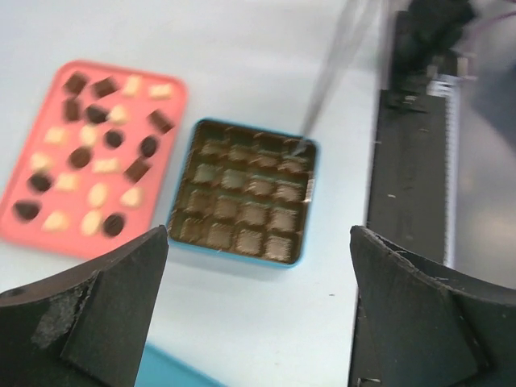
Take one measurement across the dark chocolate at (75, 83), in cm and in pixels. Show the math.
Actual span ≈ 3.6 cm
Opposite edges: (69, 92), (82, 74)
Span in the image = √((82 − 69)² + (92 − 74)²) = 22 px
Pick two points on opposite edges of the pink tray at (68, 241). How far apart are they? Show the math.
Actual span ≈ 30.8 cm
Opposite edges: (63, 252), (118, 68)
Span in the image = √((118 − 63)² + (252 − 68)²) = 192 px
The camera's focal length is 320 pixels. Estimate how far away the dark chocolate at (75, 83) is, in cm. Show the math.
Distance from the camera = focal length × actual span ÷ span in the image = 320 × 3.6 ÷ 22 = 52.4 cm
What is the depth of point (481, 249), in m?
0.47
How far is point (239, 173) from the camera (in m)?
0.47
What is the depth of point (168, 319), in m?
0.42
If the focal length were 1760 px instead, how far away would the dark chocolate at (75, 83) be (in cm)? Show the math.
Distance from the camera = focal length × actual span ÷ span in the image = 1760 × 3.6 ÷ 22 = 288.0 cm
